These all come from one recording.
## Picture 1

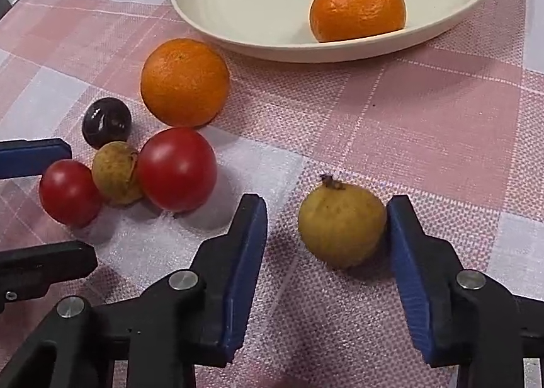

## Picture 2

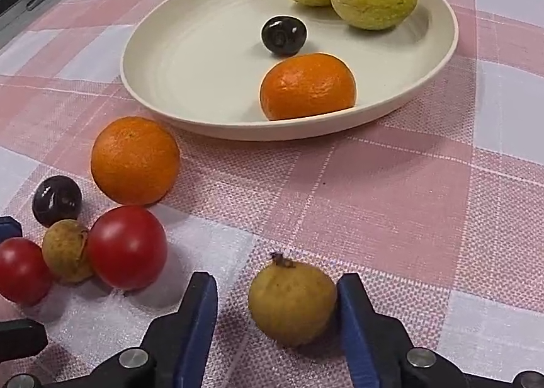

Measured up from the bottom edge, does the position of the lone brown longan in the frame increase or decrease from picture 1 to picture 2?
decrease
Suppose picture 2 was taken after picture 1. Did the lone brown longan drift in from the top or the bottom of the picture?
the top
